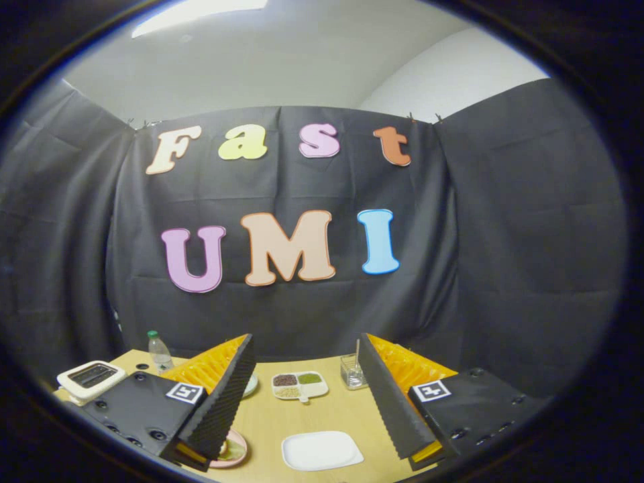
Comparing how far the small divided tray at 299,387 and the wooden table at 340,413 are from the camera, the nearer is the wooden table.
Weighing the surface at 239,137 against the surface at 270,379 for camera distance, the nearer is the surface at 270,379.
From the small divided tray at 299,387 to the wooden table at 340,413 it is 174 mm.
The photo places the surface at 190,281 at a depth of 816 mm.
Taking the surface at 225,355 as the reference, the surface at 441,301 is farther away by 788 mm.
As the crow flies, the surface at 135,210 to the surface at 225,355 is 1142 mm.
